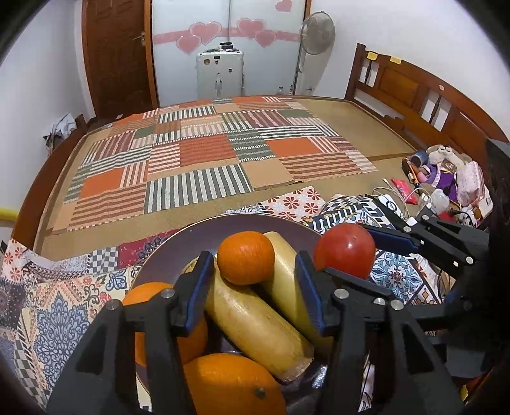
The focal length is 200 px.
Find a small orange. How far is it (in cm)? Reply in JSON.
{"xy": [245, 257], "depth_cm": 10.6}
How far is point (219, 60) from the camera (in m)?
1.162
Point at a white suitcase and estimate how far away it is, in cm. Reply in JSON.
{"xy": [220, 75], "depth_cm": 125.6}
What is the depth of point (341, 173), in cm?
59.5
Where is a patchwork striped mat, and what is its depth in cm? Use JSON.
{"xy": [204, 166], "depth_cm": 56.9}
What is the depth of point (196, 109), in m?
0.889
